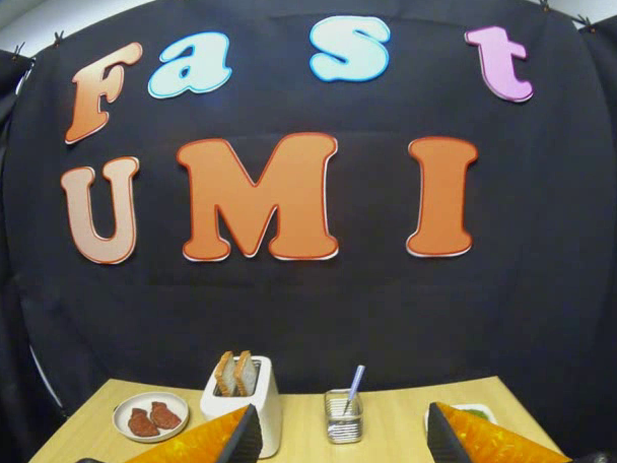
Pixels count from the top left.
Prompt: Give me the range from the camera to the surface at <473, 457>.
Response: 0.075 m

Prompt: Judging from the image, how far is the straw near <356, 382> from the surface at <331, 86>?
Response: 0.732 m

Prompt: Work out how far the straw near <356, 382> is from the camera's viewpoint.
Response: 0.599 m

Prompt: Would you say the surface at <524, 193> lies more than 1.6 m from where the camera is? Reply YES or NO.
Response: NO

Prompt: Range to the surface at <280, 51>?
Response: 0.698 m

Prompt: How far does the surface at <233, 187> lie from the point of view of this shot?
Response: 0.724 m

Prompt: Please give distance of the surface at <524, 193> from the surface at <473, 457>.
Response: 0.749 m

